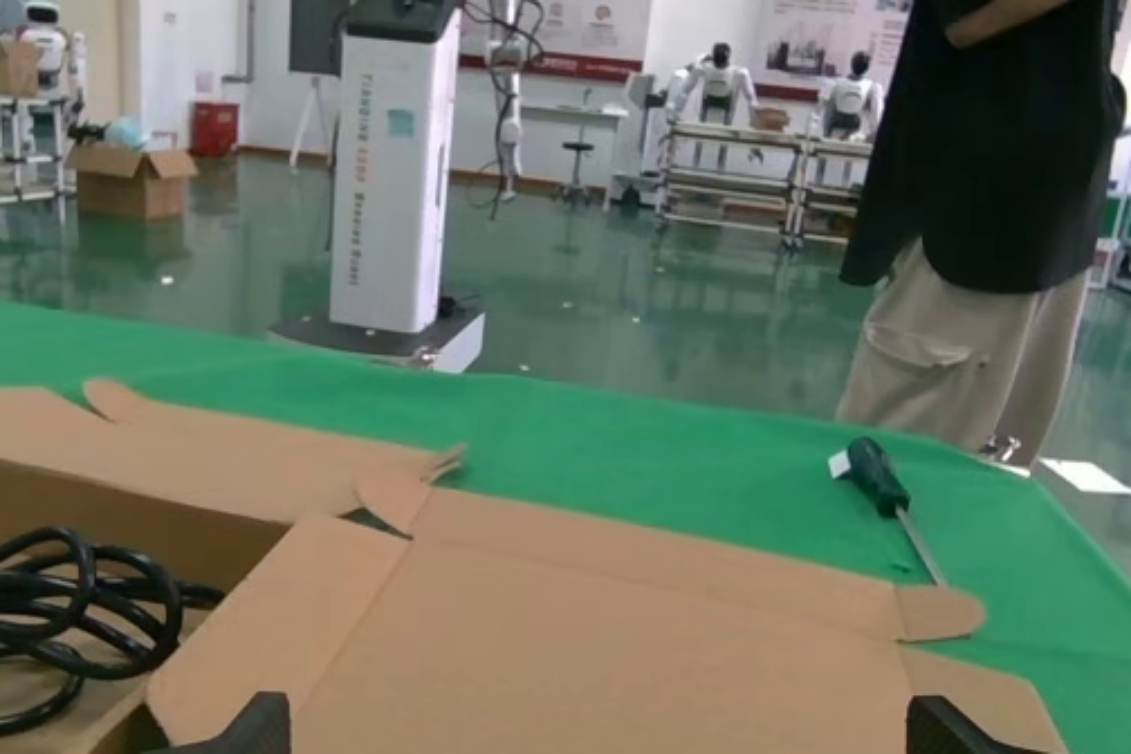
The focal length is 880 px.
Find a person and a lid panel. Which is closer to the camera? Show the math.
Person: at (1010, 122), depth ~ 118.3 cm
Lid panel: at (595, 669), depth ~ 36.4 cm
Compare the depths: 36.4 < 118.3
Closer to the camera: lid panel
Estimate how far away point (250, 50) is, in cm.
665.4
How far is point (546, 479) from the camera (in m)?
0.635
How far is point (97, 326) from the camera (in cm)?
84.8
